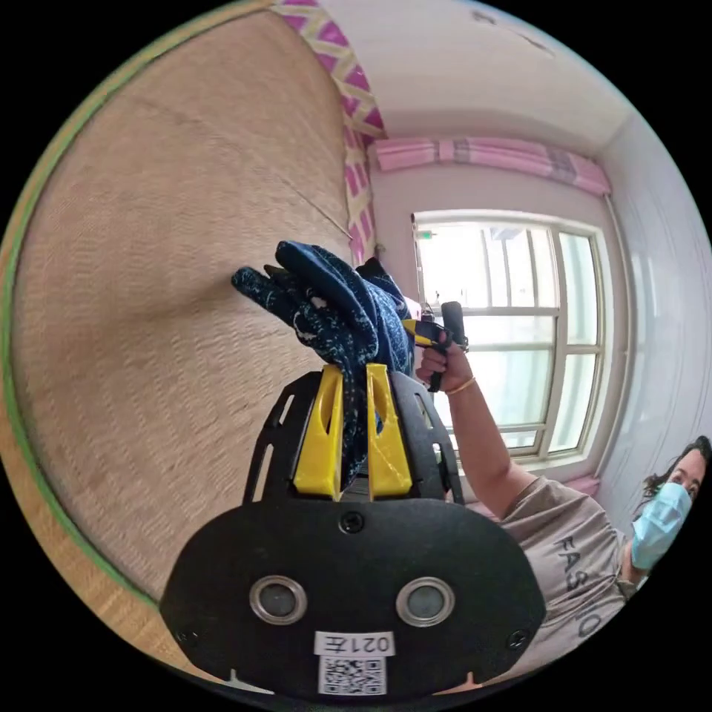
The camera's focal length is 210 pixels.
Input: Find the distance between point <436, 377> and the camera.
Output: ~38.0 cm.
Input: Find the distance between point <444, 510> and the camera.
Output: ~4.7 cm.
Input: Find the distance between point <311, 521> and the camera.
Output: ~4.6 cm.
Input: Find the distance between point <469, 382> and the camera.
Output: ~36.7 cm.
